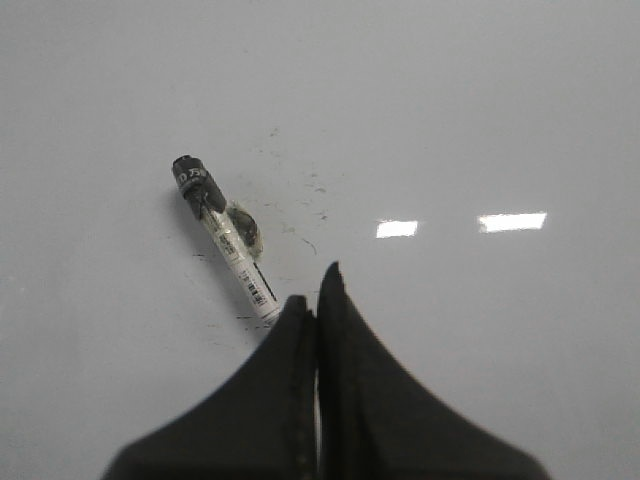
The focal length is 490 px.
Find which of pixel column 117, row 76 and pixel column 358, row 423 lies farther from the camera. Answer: pixel column 117, row 76
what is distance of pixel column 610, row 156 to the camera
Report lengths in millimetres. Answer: 320
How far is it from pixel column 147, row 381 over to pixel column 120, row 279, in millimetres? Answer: 68
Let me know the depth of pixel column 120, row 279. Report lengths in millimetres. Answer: 325
